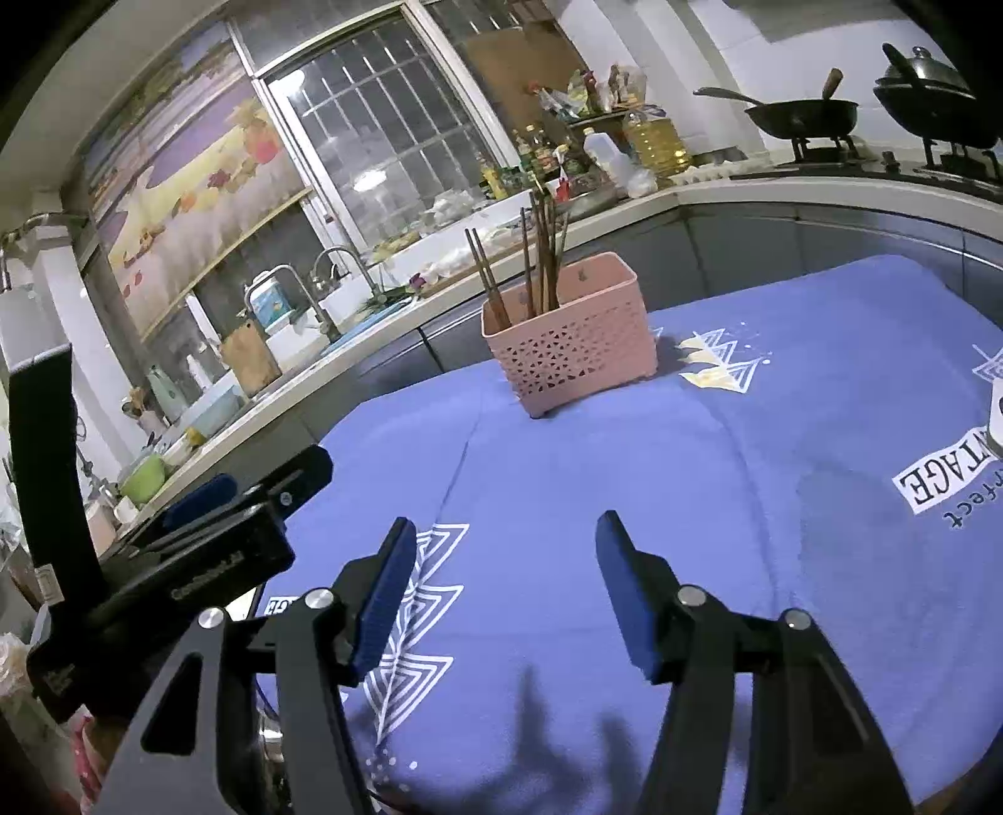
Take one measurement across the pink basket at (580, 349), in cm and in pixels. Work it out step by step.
True size ≈ 15.6 cm
Edges: (498, 361), (645, 307)
Apparent size = √((645 − 498)² + (361 − 307)²) = 157 px
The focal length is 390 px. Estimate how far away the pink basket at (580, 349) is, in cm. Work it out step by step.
Distance = focal length × true size ÷ apparent size = 390 × 15.6 ÷ 157 = 38.8 cm
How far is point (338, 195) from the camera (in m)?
1.225
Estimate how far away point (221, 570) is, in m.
0.090
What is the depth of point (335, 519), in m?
0.436
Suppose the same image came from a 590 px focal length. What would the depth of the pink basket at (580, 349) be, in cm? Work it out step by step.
Distance = focal length × true size ÷ apparent size = 590 × 15.6 ÷ 157 = 58.6 cm
